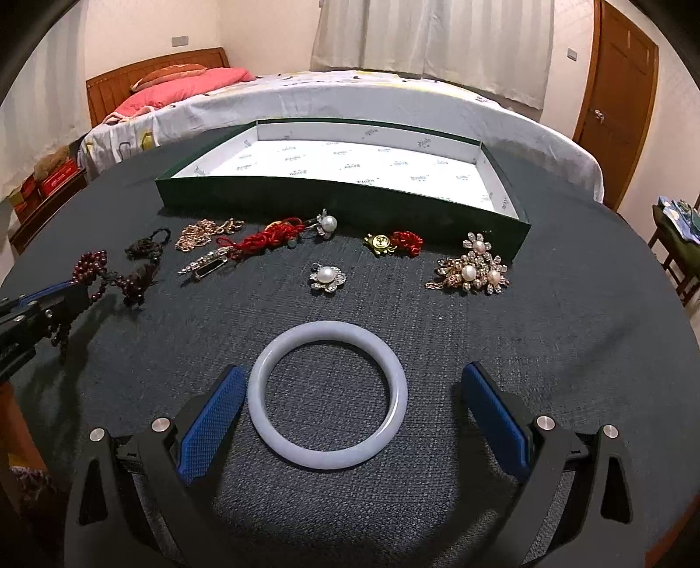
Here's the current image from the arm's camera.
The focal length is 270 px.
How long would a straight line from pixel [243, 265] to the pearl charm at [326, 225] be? ~6.2cm
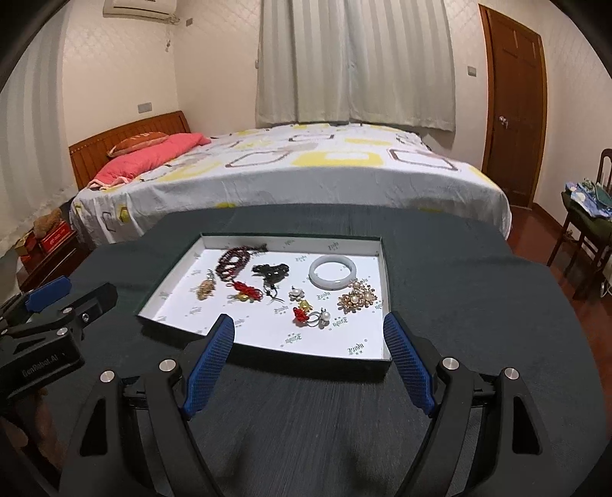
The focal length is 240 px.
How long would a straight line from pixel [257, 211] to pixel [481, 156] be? ~210.2cm
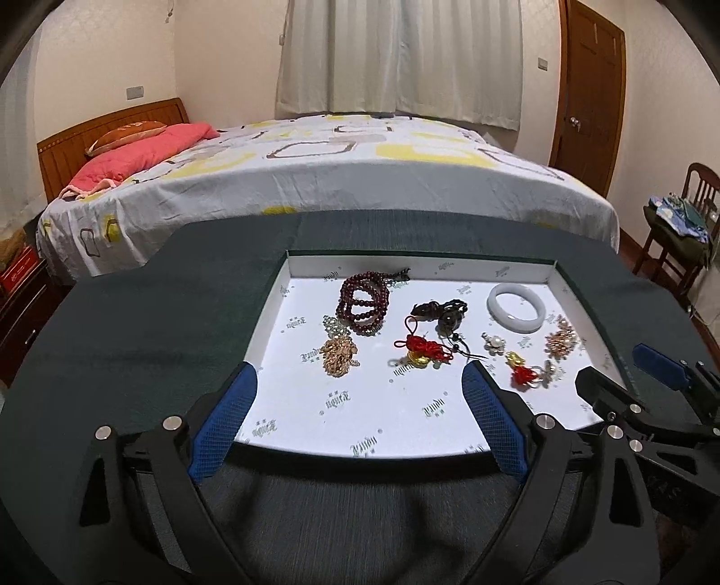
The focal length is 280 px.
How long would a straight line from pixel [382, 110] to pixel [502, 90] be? ~85.4cm
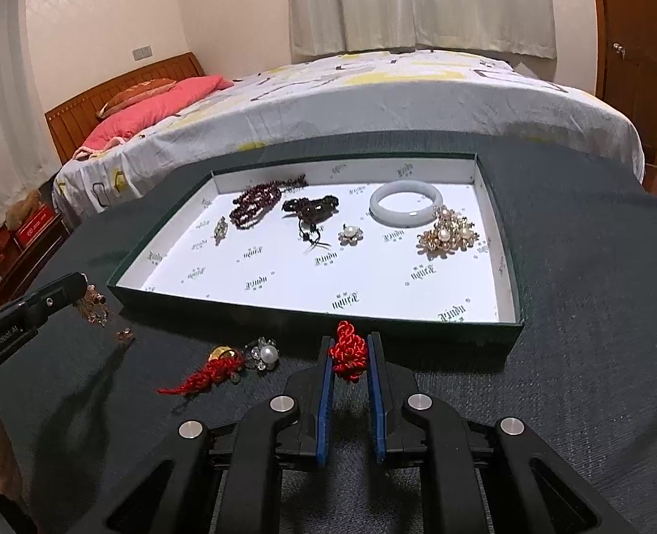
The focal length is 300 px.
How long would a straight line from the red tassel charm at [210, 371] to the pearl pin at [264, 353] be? ~4.0cm
